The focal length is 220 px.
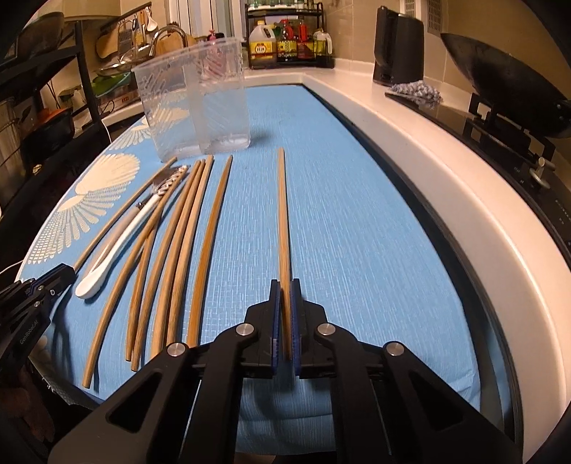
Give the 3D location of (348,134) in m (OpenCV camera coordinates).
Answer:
(0.098, -0.152, 0.310)

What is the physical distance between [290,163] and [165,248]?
16.1 centimetres

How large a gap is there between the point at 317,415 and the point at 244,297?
0.084 metres

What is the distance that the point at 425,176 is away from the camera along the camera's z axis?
0.163 metres

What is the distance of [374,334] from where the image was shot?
0.111 metres

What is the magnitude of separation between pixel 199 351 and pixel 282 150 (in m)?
0.250

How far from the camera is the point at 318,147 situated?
275 mm

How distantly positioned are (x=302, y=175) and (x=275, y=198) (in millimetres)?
47

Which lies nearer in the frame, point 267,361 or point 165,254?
point 267,361

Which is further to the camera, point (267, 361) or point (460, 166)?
point (460, 166)

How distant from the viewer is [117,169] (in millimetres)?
282

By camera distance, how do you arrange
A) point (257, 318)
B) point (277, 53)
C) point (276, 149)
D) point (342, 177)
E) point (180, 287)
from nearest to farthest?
1. point (257, 318)
2. point (180, 287)
3. point (342, 177)
4. point (276, 149)
5. point (277, 53)

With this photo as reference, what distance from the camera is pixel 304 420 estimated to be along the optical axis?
0.081m

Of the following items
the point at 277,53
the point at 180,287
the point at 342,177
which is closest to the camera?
the point at 180,287

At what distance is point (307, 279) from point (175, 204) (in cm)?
15.1

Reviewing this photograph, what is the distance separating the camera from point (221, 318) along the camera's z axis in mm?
123

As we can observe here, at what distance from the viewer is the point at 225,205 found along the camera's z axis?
197 millimetres

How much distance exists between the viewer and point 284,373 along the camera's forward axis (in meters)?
0.099

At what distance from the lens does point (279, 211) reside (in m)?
0.186

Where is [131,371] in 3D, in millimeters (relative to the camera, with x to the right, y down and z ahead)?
(-94, 86, 91)

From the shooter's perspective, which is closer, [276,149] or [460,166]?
[460,166]

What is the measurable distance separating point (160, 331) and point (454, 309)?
0.194 m

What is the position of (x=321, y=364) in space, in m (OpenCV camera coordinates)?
(0.012, 0.044, 0.063)
